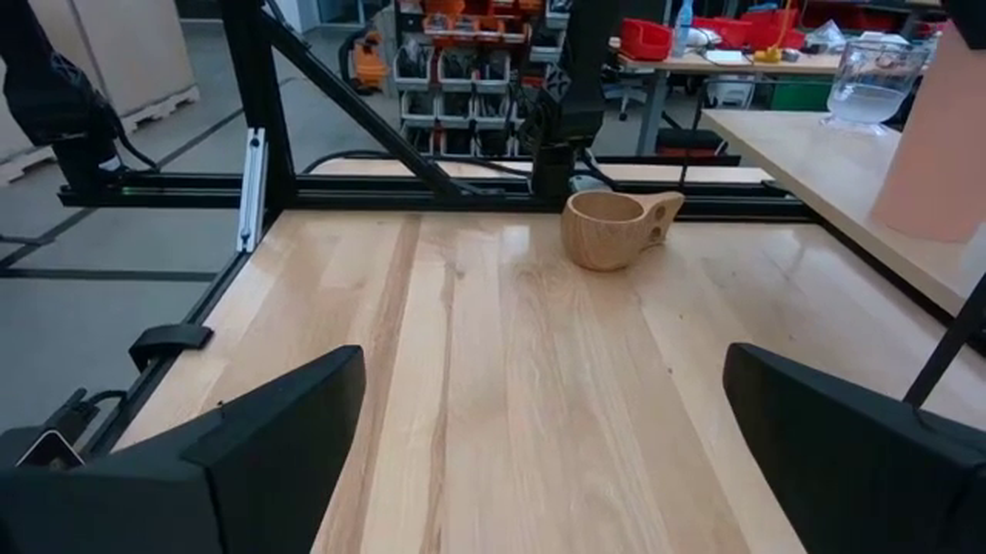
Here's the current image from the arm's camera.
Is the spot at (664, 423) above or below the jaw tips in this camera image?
The spot at (664, 423) appears below the jaw tips in the camera image.
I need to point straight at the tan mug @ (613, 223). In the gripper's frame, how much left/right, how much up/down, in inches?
Aligning the claw with the tan mug @ (613, 223) in the tool frame takes 4.4 inches to the right and 2.8 inches down.
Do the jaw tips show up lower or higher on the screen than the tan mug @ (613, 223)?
The jaw tips are lower in the frame.
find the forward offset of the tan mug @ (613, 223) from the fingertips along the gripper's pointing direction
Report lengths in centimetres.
About 41.0 centimetres, forward only.
